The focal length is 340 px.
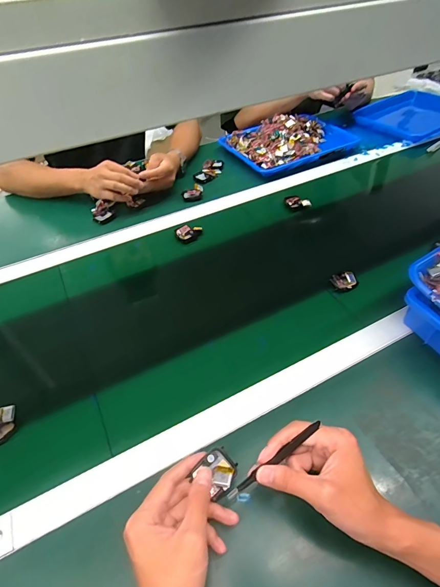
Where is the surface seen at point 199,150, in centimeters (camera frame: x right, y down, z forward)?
(-5.8, -39.9, 93.9)

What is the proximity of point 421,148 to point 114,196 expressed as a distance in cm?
82.6

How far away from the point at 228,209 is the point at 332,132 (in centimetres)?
47.1

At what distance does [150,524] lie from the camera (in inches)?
12.08

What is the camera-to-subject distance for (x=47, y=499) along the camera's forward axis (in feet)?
1.327

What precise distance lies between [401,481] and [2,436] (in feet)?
1.601

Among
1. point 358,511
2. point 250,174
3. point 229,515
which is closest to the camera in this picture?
point 358,511

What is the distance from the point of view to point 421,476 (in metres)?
0.387

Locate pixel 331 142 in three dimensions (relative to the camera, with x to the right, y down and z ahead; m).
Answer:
(0.317, -0.429, 0.959)

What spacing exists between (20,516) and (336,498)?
1.126 ft

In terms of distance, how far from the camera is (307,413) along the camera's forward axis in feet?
1.417

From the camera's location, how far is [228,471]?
0.357 m

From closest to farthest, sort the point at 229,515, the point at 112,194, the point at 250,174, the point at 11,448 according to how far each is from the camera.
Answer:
the point at 229,515 → the point at 11,448 → the point at 112,194 → the point at 250,174

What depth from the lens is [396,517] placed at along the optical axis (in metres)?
0.305

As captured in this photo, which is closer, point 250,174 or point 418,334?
point 418,334

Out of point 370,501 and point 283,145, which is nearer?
point 370,501

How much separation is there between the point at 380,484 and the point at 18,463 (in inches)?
19.28

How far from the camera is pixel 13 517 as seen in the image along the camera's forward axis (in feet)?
1.228

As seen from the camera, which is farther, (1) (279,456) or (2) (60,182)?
(2) (60,182)

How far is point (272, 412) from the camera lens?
0.436 m

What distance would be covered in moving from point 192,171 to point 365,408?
0.685m

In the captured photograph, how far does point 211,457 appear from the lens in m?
0.365

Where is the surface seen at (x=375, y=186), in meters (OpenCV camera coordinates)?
(1.039, -0.715, 2.246)
